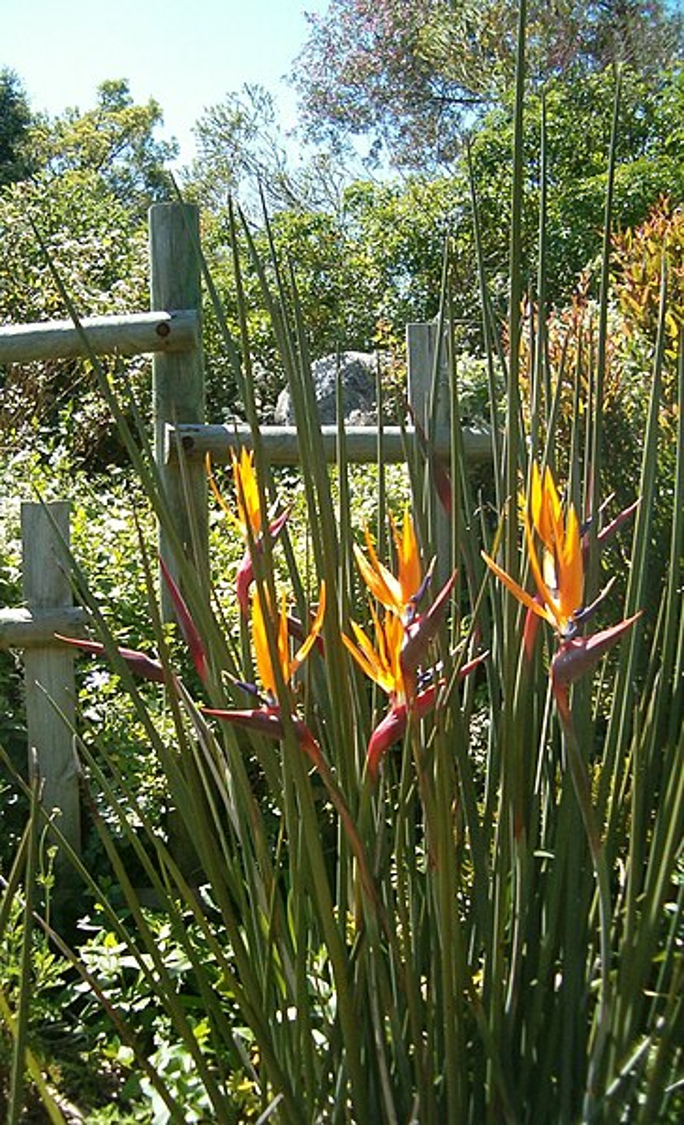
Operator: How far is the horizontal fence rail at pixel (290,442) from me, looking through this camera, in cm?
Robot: It's roughly 495.1 centimetres from the lens.
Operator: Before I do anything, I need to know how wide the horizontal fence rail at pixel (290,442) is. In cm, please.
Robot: 8.5 centimetres
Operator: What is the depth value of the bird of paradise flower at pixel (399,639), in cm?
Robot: Roughly 255.0 centimetres.
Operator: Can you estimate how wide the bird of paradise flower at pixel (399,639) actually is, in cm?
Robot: Close to 18.7 centimetres.
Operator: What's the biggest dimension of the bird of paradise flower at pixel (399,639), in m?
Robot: Best guess, 0.353 metres.
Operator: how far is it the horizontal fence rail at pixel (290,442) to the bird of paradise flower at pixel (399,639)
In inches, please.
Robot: Just about 96.2 inches.
